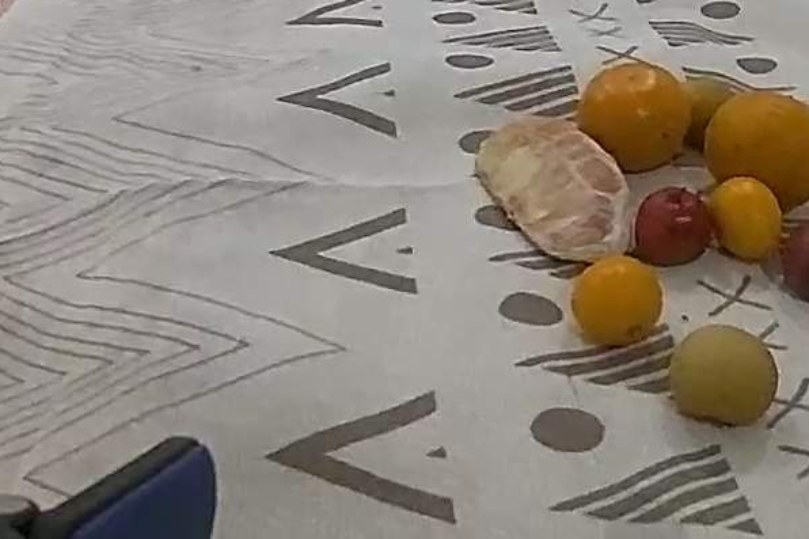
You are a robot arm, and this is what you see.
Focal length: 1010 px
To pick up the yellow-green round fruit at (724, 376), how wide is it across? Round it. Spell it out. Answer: three centimetres
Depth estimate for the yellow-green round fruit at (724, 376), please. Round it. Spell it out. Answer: twenty-five centimetres
